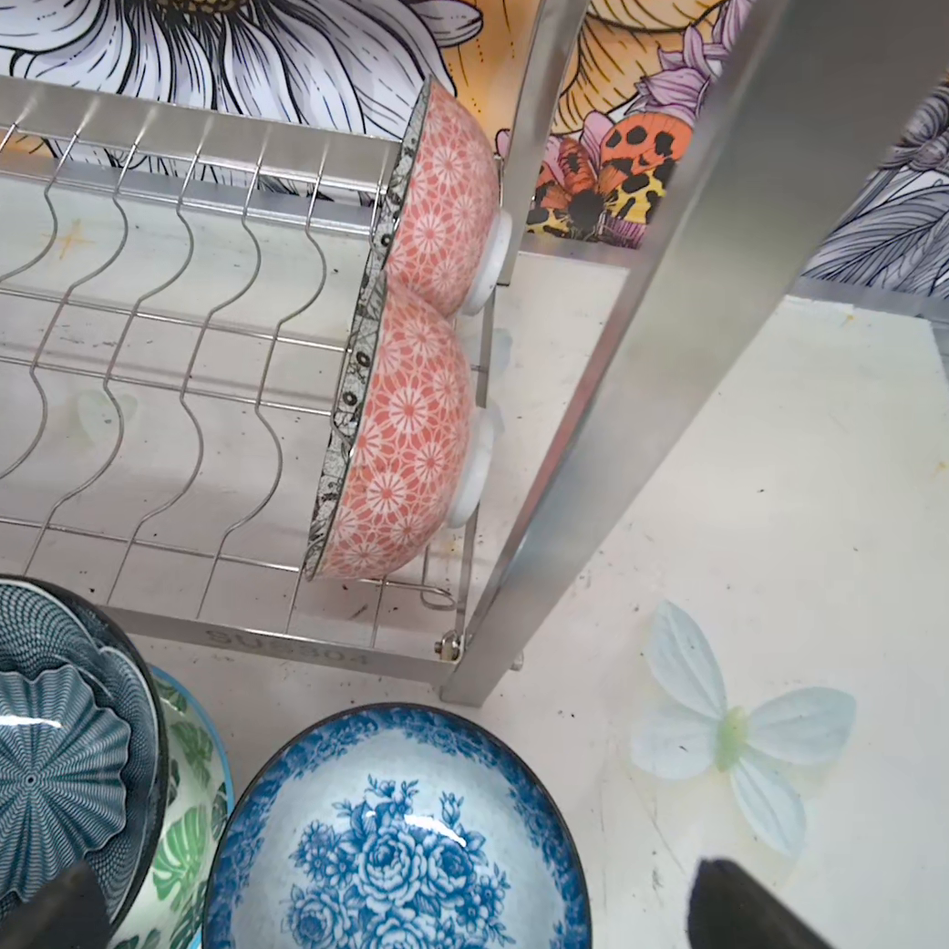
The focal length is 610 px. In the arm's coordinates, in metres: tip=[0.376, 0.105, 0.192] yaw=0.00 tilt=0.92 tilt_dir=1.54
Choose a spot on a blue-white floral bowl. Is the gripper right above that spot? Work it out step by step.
Blue-white floral bowl: pixel (394, 915)
Spot straight below the gripper: (374, 877)
Gap right in the image: about 0.008 m
Gap up in the image: about -0.012 m
Image right, in the arm's axes = (cos(yaw), sin(yaw)) = (cos(0.00), sin(0.00)) = (1.000, 0.000)
Image up, in the arm's axes = (-sin(yaw), cos(yaw)) = (0.000, 1.000)
Move = gap right * image right + gap up * image up = 0.008 * (1.000, 0.000) + (-0.012) * (0.000, 1.000) = (0.008, -0.012) m
Goal = tip + move = (0.376, 0.105) + (0.008, -0.012) = (0.384, 0.093) m
Length of the move = sqrt(0.008^2 + (-0.012)^2) = 0.014 m
Lined up (within 0.02 m)? 0.014 < 0.02, so yes
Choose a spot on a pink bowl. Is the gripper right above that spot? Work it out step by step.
Pink bowl: pixel (448, 224)
Spot straight below the gripper: (374, 877)
Gap right in the image: about 0.028 m
Gap up in the image: about 0.230 m
Image right, in the arm's axes = (cos(yaw), sin(yaw)) = (cos(0.00), sin(0.00)) = (1.000, 0.000)
Image up, in the arm's axes = (-sin(yaw), cos(yaw)) = (0.000, 1.000)
Move = gap right * image right + gap up * image up = 0.028 * (1.000, 0.000) + 0.230 * (0.000, 1.000) = (0.028, 0.230) m
Goal = tip + move = (0.376, 0.105) + (0.028, 0.230) = (0.404, 0.335) m
Length of the move = sqrt(0.028^2 + 0.230^2) = 0.232 m
Lined up (within 0.02 m)? 0.232 >= 0.02, so no
